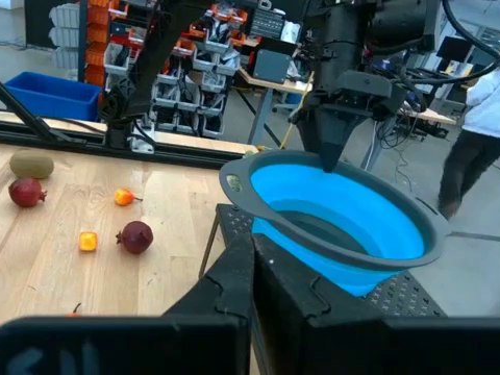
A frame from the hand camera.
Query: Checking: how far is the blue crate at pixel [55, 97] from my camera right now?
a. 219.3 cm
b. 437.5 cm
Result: a
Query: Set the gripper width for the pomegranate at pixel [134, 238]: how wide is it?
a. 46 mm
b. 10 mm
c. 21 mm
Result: a
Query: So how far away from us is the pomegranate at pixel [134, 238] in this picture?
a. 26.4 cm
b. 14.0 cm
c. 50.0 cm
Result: c
